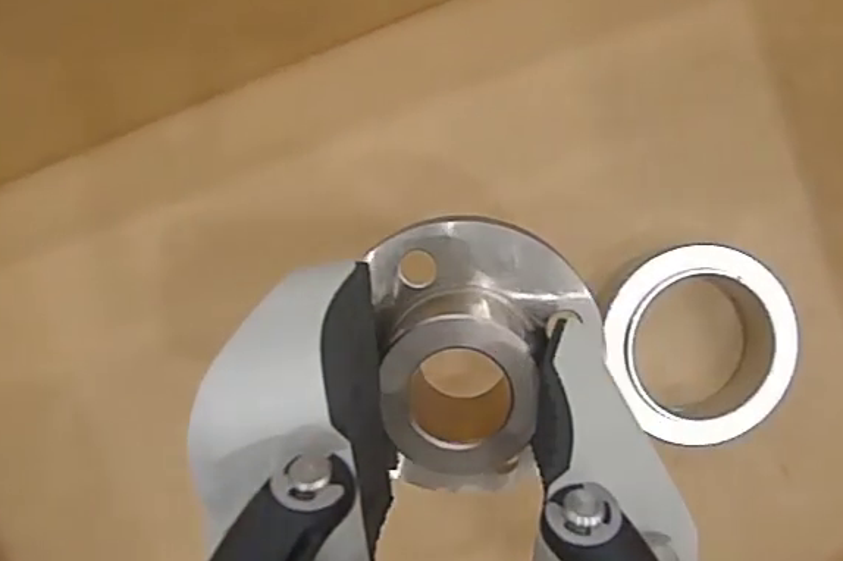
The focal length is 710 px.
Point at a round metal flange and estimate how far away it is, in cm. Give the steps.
Position in the image: (761, 298)
Edge pixels: (657, 254), (750, 429)
Span in pixels = √((750 − 657)² + (429 − 254)²) = 198 px
True span ≈ 4.9 cm
Distance from the camera = focal length × true span / span in pixels = 710 × 4.9 / 198 = 17.6 cm
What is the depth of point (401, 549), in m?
0.185
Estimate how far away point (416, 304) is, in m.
0.129
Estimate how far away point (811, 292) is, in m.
0.182
